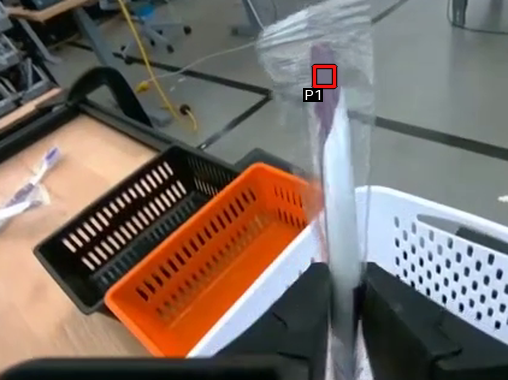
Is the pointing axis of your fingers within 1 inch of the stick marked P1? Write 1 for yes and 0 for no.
0
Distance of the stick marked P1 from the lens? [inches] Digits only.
4.0
